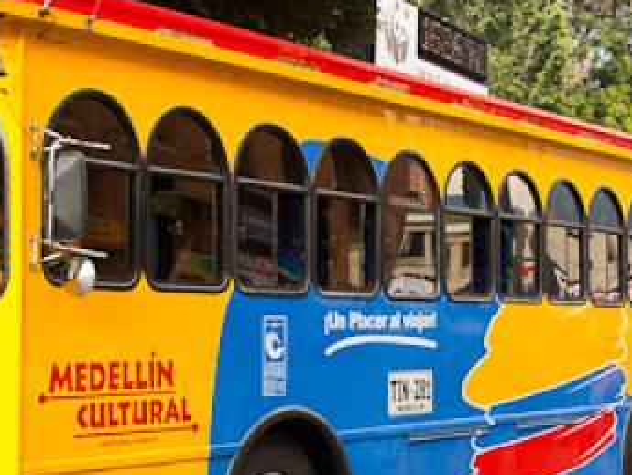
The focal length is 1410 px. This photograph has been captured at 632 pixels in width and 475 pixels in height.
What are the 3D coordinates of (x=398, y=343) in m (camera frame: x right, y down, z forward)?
(0.49, 0.64, 8.61)

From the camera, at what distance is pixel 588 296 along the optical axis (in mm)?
10847

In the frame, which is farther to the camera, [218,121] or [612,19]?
[612,19]

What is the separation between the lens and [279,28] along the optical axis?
1738 cm

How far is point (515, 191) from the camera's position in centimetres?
1001

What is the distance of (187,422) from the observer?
22.7 feet

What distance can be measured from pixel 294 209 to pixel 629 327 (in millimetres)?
4480

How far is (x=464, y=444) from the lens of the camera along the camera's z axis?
9.17 metres

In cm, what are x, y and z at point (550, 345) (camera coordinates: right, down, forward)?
(166, 77, 1028)

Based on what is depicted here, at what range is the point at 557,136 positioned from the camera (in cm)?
1056

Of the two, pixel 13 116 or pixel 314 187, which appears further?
pixel 314 187

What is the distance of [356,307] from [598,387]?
10.9ft

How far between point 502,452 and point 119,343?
3.82 metres

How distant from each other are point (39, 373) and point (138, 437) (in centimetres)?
74

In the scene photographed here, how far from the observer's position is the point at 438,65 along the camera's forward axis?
15.6 meters

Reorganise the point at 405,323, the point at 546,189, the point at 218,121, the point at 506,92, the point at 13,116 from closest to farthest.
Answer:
the point at 13,116
the point at 218,121
the point at 405,323
the point at 546,189
the point at 506,92

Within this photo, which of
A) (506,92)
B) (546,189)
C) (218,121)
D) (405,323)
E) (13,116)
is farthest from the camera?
(506,92)

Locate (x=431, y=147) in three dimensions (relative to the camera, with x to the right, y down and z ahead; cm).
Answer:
(72, -56, 909)

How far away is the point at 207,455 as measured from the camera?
23.0 feet

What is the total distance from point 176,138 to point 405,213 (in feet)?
7.19

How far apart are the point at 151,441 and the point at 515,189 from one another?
4164 mm

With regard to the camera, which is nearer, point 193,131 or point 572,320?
point 193,131

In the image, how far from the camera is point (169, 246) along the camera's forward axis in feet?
22.7
